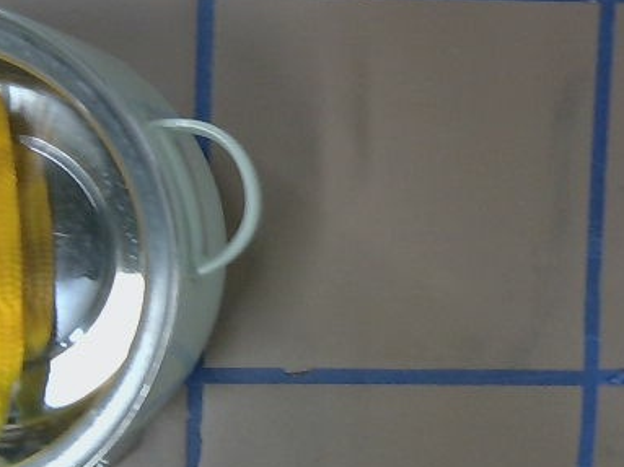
| the surface at x=553, y=303 camera depth | 46 centimeters. |
| 3D distance between the surface at x=553, y=303 and the surface at x=439, y=344 | 7 centimeters. |
| straight-line distance the surface at x=131, y=298 to the surface at x=548, y=336 | 25 centimeters. |
| the surface at x=483, y=98 depth estimate | 45 centimeters. |
| depth at the surface at x=548, y=336 | 46 centimeters. |
| the surface at x=186, y=313 distance to camera | 34 centimeters. |
